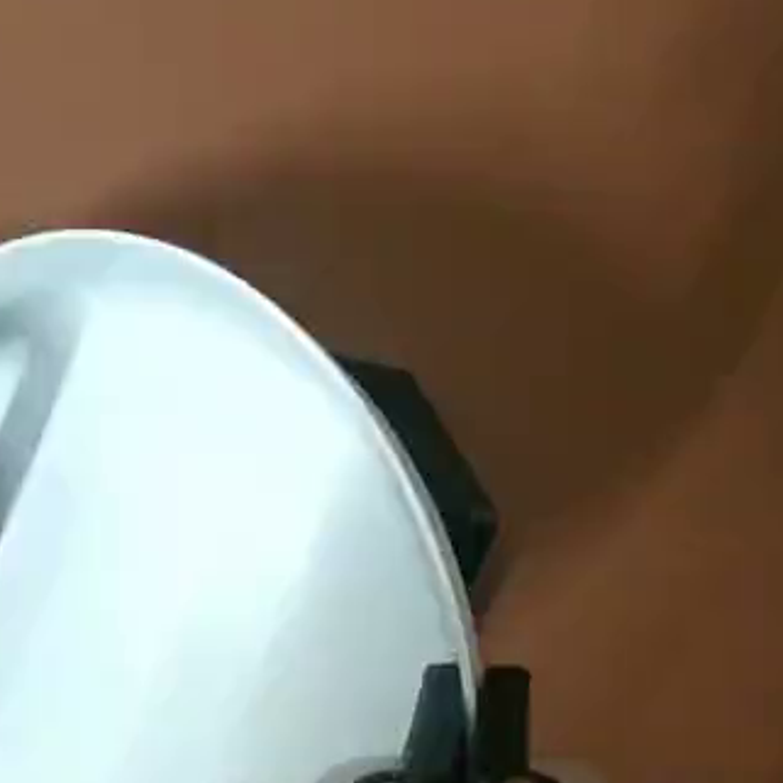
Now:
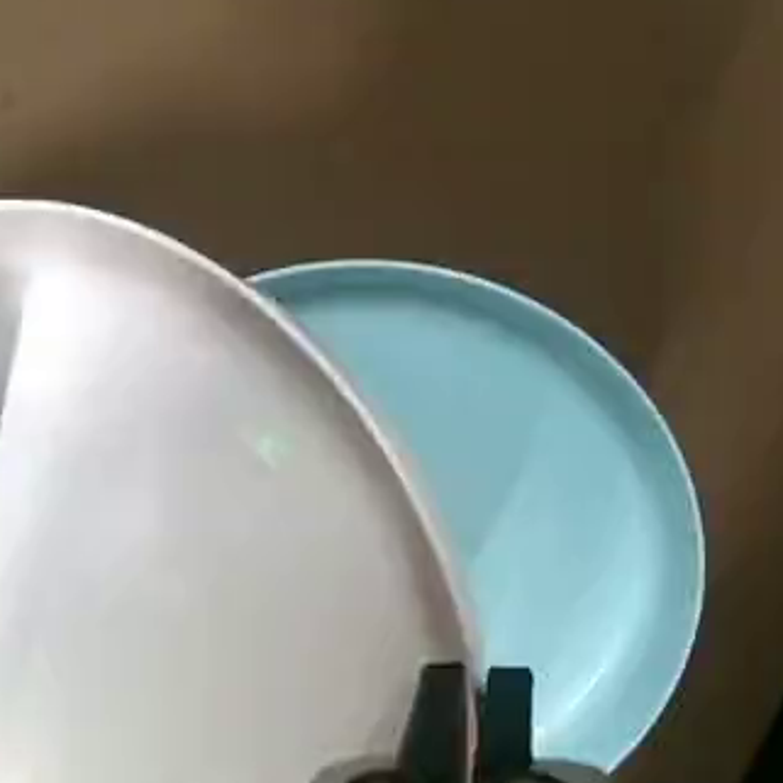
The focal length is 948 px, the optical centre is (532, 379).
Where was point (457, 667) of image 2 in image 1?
on the gripper
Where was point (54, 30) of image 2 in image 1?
out of view
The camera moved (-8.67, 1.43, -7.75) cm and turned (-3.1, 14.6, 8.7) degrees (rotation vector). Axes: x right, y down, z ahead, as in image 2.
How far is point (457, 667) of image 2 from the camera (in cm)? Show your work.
Match in image 1: it moves with the camera, so can't triangulate
Depth ≈ 14.5 cm
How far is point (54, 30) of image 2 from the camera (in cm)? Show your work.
Match in image 1: out of view, so can't triangulate
Depth ≈ 21.9 cm
